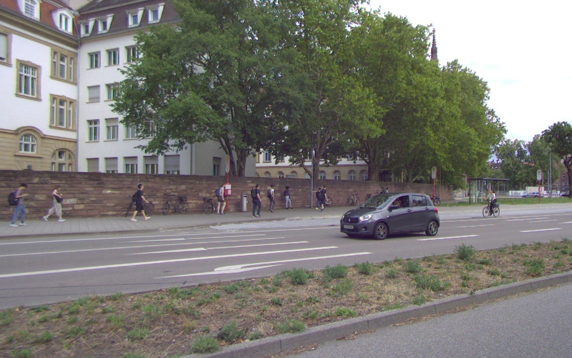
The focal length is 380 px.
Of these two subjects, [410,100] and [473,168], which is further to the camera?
[473,168]

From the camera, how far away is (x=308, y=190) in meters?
29.7

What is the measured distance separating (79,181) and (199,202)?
662 centimetres

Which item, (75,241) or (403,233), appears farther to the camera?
(403,233)

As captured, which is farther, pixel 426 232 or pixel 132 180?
pixel 132 180

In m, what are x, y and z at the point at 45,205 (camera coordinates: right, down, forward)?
(-11.02, 1.16, 18.08)

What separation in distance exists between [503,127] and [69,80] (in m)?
54.1

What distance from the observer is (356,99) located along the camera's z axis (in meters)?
23.0

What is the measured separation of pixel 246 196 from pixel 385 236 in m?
15.1

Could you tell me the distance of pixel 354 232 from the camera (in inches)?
523

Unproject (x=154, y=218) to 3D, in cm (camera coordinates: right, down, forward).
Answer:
(-629, 180, 1860)

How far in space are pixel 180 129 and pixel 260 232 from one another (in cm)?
906

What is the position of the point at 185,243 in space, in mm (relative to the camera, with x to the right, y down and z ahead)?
(-2760, 1698, 10626)

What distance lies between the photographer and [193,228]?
15834 mm

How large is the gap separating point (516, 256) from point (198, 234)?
9.51 m

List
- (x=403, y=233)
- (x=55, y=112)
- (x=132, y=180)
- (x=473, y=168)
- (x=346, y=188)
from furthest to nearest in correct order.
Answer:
(x=473, y=168) → (x=55, y=112) → (x=346, y=188) → (x=132, y=180) → (x=403, y=233)

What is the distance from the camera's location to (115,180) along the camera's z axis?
2088 cm

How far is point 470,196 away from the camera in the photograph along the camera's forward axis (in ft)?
146

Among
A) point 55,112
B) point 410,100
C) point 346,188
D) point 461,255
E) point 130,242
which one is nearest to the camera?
point 461,255

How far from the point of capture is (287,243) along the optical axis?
34.2 feet

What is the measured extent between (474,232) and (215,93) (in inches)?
651

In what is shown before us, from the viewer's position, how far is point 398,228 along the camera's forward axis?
12.4 meters

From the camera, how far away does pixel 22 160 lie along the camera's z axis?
109 ft
